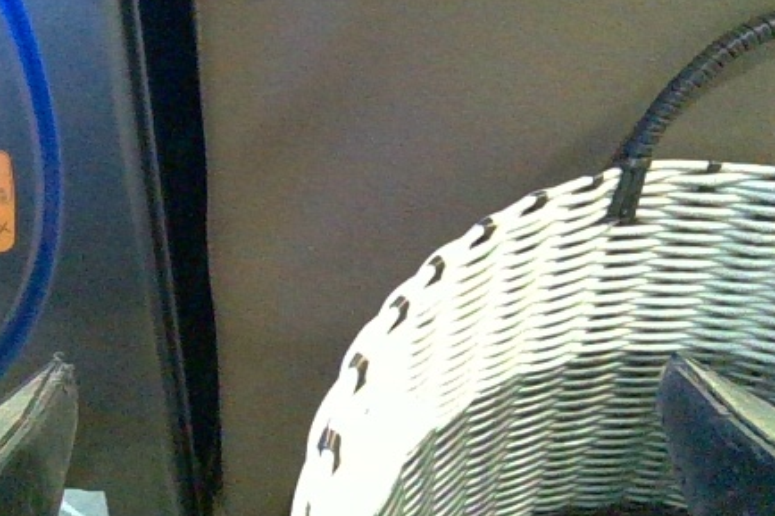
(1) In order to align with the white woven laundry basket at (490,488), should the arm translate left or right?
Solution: Right
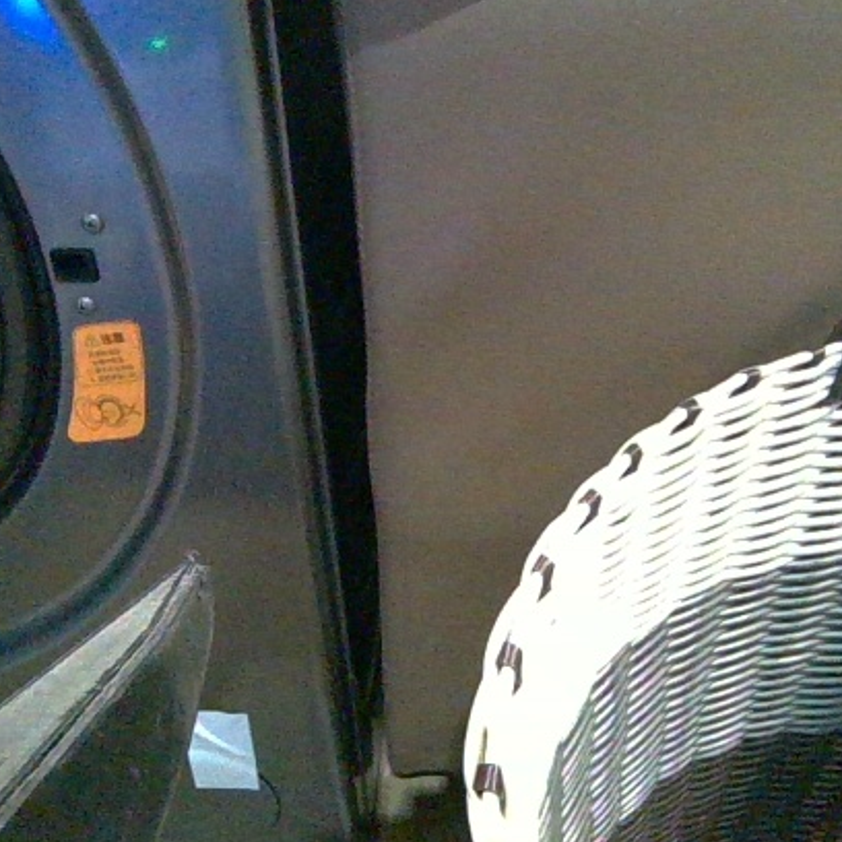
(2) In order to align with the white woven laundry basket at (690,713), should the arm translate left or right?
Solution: Right
